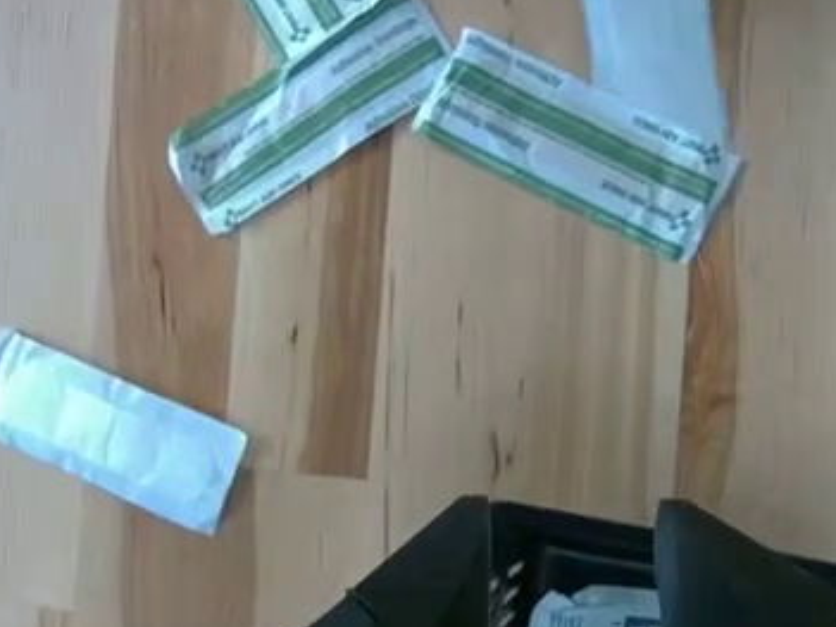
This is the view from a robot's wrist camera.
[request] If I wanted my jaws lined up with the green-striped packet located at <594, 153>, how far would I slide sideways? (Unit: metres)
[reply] 0.013 metres to the right.
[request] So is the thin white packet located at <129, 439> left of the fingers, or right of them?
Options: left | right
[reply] left
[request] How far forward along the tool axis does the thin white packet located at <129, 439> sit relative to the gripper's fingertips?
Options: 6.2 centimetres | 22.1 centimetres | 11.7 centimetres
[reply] 11.7 centimetres
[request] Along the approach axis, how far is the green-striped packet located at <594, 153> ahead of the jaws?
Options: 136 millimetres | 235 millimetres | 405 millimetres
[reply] 136 millimetres
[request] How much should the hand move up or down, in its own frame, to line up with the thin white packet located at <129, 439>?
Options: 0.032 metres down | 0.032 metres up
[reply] 0.032 metres down
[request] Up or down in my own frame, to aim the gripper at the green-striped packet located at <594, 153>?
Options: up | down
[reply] up
